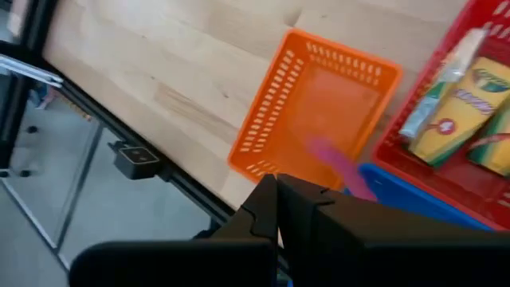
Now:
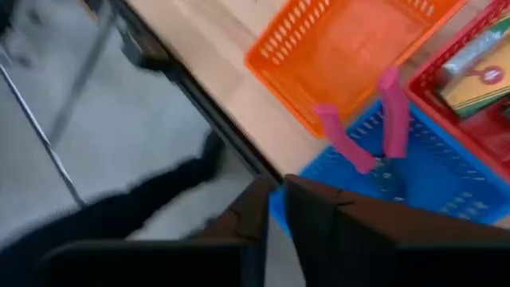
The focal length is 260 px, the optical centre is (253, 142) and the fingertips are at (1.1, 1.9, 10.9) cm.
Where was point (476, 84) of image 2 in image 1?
[436, 136]
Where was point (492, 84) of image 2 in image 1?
[449, 133]
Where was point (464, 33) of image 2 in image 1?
[409, 99]
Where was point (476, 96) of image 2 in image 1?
[440, 146]
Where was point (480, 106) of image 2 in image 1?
[448, 154]
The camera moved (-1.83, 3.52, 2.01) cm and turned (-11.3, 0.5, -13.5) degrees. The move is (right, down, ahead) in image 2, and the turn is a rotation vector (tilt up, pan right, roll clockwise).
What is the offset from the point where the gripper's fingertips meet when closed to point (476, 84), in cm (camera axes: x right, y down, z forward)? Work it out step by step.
Same point in image 1: (436, 136)
Lens distortion: small
With the camera's turn undone = (436, 136) rotated by (11.3, -0.5, 13.5) degrees = (436, 128)
Parallax in y = 128 - 84 = 44 px
Pixels from centre = 128 - 142 = -14 px
Depth = (focal length × move down - pixels from centre × move ahead) / parallax = (260 × 3.52 - (-14) × 2.01) / 44 = (915.2 - (-28.14)) / 44 = 943.34 / 44 = 21.4 cm
Right of the camera ≈ 18.6 cm
Down from the camera ≈ -4.8 cm
From the fingertips = (right, down, depth) - fingertips = (18.6, -4.8, 21.4) - (1.1, 1.9, 10.9) = (17.5, -6.7, 10.5) cm
Is that point where the fingertips would close? no
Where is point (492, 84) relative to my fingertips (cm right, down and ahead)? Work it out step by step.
Same point in image 1: (449, 133)
Lens distortion: small
With the camera's turn undone = (449, 133) rotated by (11.3, -0.5, 13.5) degrees = (450, 128)
Parallax in y = 128 - 84 = 44 px
Pixels from centre = 128 - 142 = -14 px
Depth = (focal length × move down - pixels from centre × move ahead) / parallax = (260 × 3.52 - (-14) × 2.01) / 44 = (915.2 - (-28.14)) / 44 = 943.34 / 44 = 21.4 cm
Right of the camera ≈ 19.9 cm
Down from the camera ≈ -4.9 cm
From the fingertips = (right, down, depth) - fingertips = (19.9, -4.9, 21.4) - (1.1, 1.9, 10.9) = (18.8, -6.8, 10.5) cm
Is that point where the fingertips would close? no
